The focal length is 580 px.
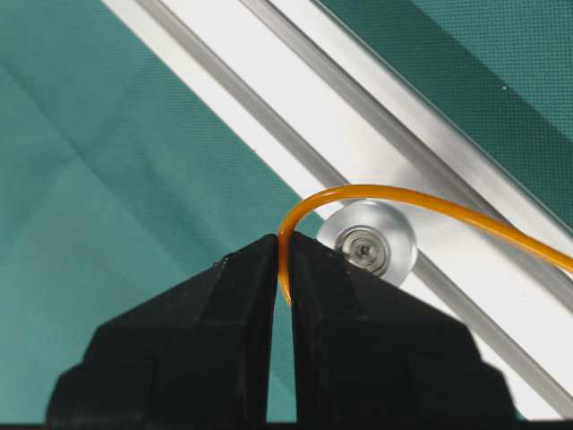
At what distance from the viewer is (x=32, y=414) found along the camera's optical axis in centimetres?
36.1

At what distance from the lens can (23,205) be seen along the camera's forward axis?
331 mm

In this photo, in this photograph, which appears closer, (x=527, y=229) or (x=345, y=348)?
(x=345, y=348)

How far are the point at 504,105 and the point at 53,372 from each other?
28.8 centimetres

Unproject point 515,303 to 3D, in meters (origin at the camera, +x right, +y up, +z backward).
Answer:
(0.085, -0.029, -0.211)

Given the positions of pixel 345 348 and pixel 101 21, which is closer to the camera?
pixel 345 348

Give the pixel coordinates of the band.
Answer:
(403, 196)

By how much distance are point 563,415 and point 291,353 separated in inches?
4.74

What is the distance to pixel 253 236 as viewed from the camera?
0.277 meters

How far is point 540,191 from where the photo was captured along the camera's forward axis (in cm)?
22.5

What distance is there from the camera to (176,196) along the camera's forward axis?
0.950 ft

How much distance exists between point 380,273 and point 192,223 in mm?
128

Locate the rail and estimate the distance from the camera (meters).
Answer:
(269, 72), 0.232 meters

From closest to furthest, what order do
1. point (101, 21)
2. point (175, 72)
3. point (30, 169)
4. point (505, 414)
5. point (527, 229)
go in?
point (505, 414), point (527, 229), point (175, 72), point (101, 21), point (30, 169)

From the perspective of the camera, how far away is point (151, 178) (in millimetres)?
293

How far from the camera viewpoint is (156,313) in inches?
3.42

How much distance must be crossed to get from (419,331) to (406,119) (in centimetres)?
14.7

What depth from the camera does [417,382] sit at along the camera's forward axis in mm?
71

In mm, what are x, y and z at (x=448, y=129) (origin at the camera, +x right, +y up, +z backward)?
(60, 34, -209)
